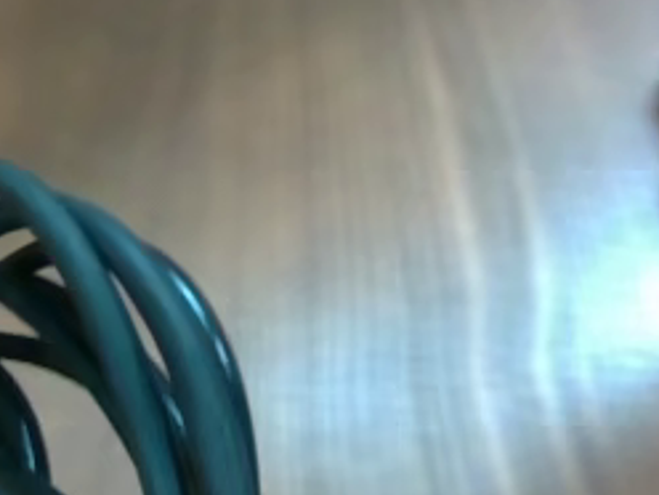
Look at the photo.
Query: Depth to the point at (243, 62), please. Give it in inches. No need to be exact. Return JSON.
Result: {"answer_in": 19}
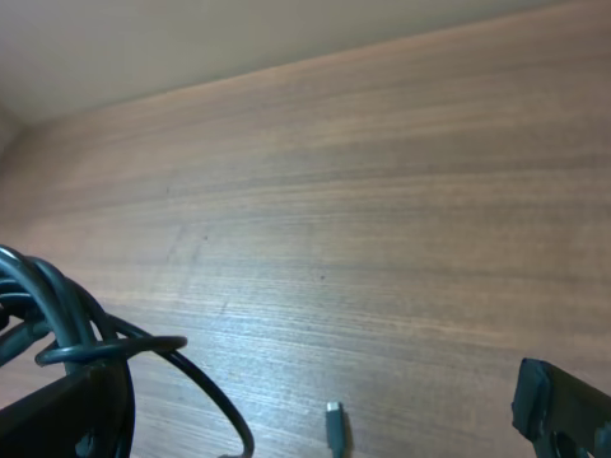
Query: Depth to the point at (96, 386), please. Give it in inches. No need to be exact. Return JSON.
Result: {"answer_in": 3}
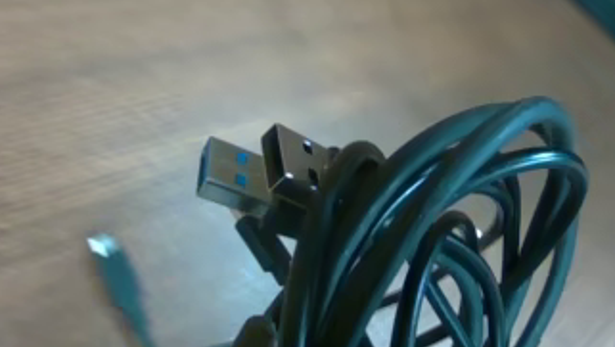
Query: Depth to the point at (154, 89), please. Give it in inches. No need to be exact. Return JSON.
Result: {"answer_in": 12}
